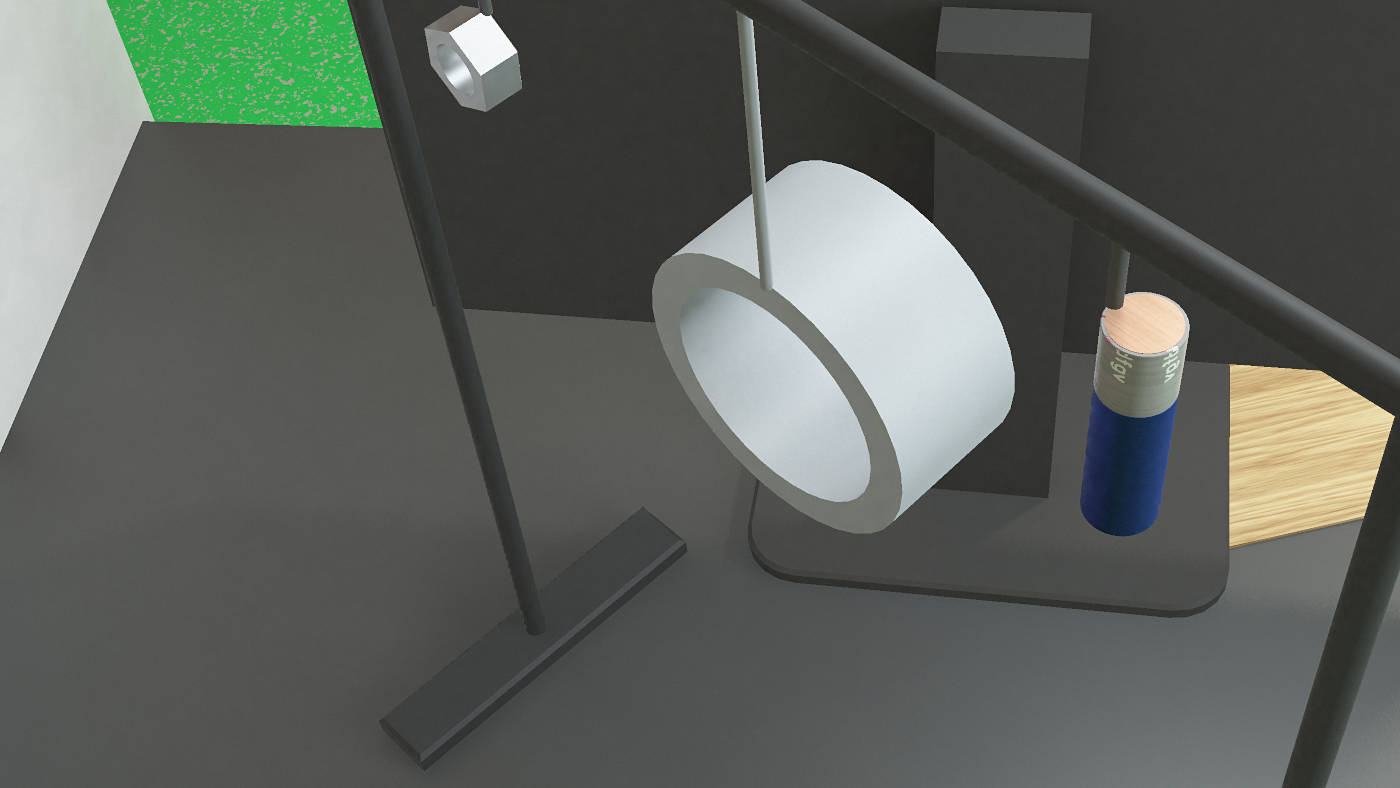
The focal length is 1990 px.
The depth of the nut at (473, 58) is 55.7 centimeters.
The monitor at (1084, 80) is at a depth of 72.5 centimeters.
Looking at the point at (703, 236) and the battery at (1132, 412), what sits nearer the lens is the battery at (1132, 412).
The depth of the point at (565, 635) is 90.1 centimeters.
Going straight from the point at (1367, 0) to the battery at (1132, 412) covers 35.2 centimeters.
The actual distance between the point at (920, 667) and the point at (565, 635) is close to 16.1 centimeters.
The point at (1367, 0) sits 70.9 centimeters from the camera.
